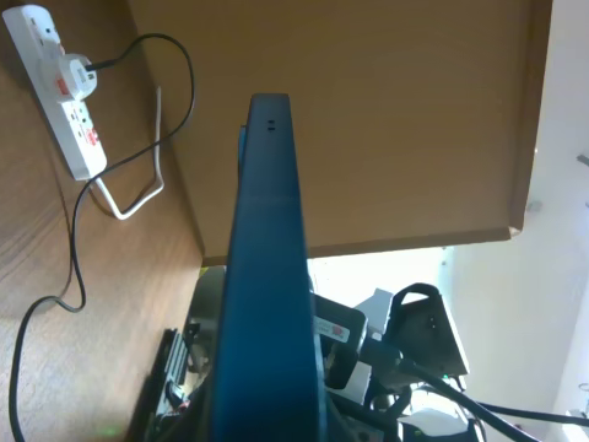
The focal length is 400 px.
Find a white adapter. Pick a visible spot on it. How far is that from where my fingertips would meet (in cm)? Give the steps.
Where the fingertips would meet: pixel (267, 362), depth: about 9.5 cm
White adapter: pixel (63, 80), depth: about 44.5 cm
Forward = object depth - fingertip depth = 44.5 - 9.5 = 35.0 cm
Right of the fingertips: about -23.4 cm
Down from the fingertips: about -19.3 cm
Total distance = sqrt(forward^2 + right^2 + down^2) = sqrt(35.0^2 + (-23.4)^2 + (-19.3)^2) = 46.3 cm
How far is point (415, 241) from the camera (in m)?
1.000
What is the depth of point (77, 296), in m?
0.493
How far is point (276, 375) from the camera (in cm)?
6.6
